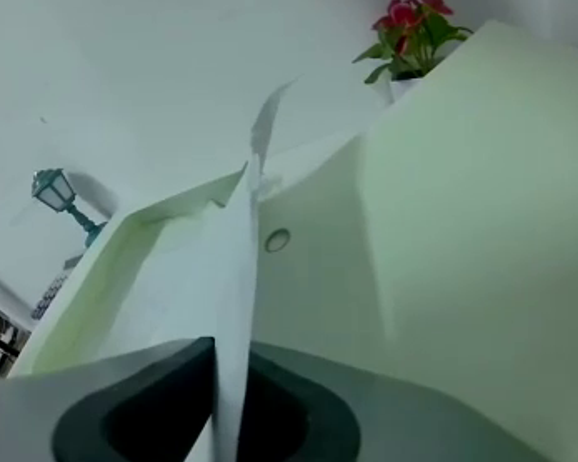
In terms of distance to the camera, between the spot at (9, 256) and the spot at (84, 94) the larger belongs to the spot at (9, 256).
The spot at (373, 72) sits 26.7 cm from the camera.
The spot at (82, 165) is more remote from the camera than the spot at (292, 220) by 9.5 cm.
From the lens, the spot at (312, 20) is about 26.0 cm away.
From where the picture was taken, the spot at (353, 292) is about 18.1 cm away.
